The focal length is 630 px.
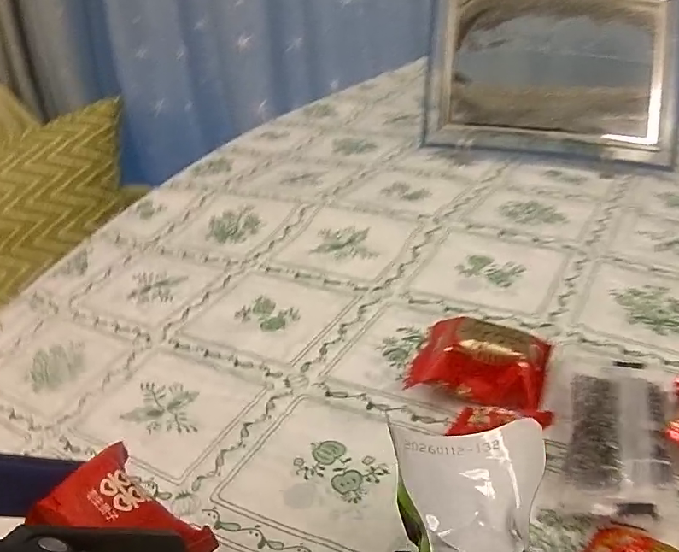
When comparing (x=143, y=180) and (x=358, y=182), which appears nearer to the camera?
(x=358, y=182)

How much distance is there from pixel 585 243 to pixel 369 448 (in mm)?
221

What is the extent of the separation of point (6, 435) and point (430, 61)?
44.4 cm

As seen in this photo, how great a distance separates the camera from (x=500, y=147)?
0.545m

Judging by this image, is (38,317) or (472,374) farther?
(38,317)

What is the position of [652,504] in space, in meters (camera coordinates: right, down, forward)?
(0.111, 0.079, 0.198)

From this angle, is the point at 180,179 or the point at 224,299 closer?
the point at 224,299

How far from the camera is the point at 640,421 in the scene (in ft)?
0.753

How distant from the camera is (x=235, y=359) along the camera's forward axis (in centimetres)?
33.8

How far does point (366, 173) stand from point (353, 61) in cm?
45.3

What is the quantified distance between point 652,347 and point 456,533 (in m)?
0.231

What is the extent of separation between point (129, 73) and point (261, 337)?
0.994 m

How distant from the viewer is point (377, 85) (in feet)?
2.573

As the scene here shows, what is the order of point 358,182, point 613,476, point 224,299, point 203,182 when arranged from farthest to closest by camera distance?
point 203,182 > point 358,182 > point 224,299 > point 613,476

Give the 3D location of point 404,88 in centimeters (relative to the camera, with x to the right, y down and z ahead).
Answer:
(7.1, -23.2, 76.2)

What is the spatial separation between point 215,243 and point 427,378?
0.241m

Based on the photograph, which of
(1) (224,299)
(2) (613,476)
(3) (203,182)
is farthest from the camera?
(3) (203,182)

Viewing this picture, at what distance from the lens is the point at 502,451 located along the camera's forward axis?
0.134m

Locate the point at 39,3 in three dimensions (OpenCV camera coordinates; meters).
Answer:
(-0.637, -0.587, 1.143)

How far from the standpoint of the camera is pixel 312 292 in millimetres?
386

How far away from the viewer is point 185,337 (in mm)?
364

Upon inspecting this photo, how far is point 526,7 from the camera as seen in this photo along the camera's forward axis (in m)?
0.514

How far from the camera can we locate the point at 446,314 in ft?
1.149
